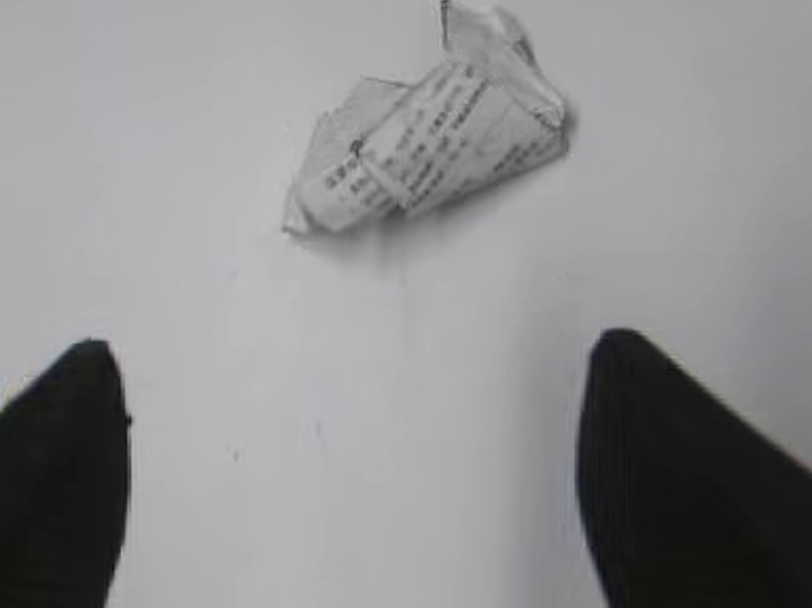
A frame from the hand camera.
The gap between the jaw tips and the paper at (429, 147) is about 12 cm.
